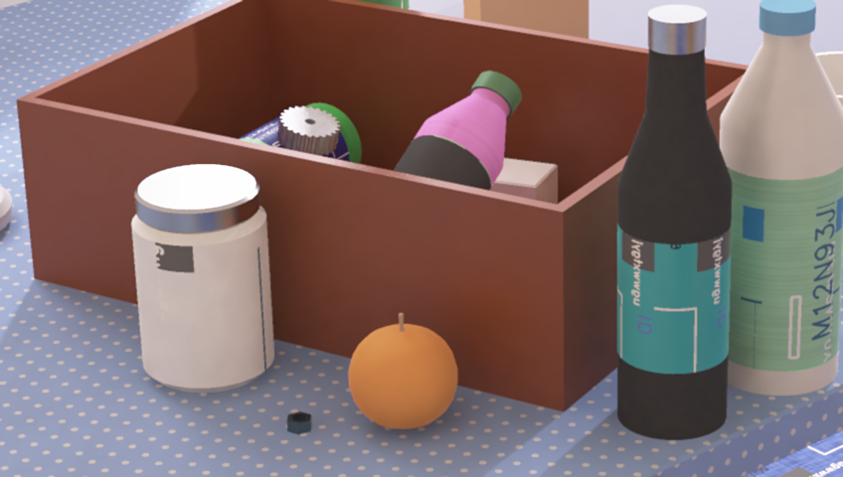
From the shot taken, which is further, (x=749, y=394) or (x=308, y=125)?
(x=308, y=125)

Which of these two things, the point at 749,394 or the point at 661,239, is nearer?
the point at 661,239

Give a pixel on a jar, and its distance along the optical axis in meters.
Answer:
(203, 278), 1.346 meters

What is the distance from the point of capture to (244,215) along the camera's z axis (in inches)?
53.10

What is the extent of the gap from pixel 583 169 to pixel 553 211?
292 mm

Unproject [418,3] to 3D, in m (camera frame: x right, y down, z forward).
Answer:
(-0.006, -0.373, 3.862)

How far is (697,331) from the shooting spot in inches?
50.73

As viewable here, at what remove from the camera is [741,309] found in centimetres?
134.7

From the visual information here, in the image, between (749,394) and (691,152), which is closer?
(691,152)

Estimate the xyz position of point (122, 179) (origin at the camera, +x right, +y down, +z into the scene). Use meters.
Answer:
(-0.179, -0.036, 1.463)

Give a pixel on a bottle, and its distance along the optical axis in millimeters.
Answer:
(674, 245), 1267 millimeters

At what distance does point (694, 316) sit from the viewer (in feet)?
4.21

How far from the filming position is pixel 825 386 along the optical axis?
1.37 m

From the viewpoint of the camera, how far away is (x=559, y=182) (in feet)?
5.26

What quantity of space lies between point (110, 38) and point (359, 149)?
0.41 m

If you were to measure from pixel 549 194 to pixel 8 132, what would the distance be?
1.447 ft

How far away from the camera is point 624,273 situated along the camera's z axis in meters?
1.29

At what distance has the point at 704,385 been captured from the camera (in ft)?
4.28

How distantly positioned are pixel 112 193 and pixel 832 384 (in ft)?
1.46
